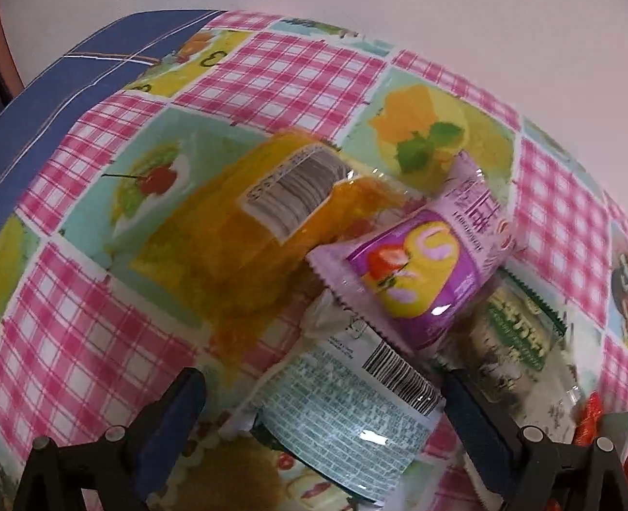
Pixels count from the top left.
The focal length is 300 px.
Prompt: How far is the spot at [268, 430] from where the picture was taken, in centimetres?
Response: 8.1 cm

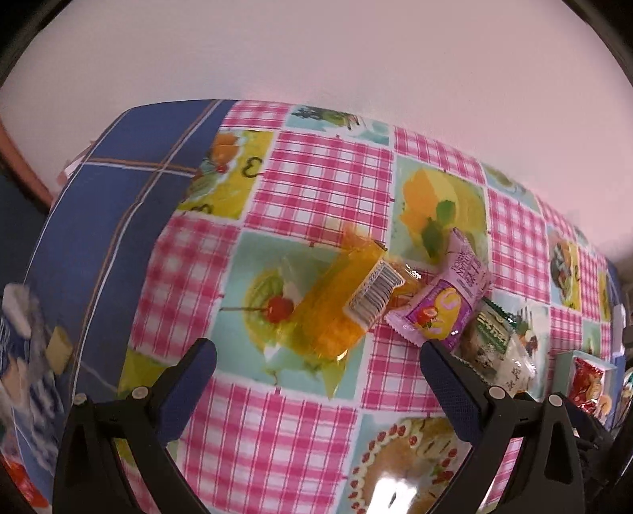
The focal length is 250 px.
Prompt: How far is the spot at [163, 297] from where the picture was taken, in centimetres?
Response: 16.6 cm

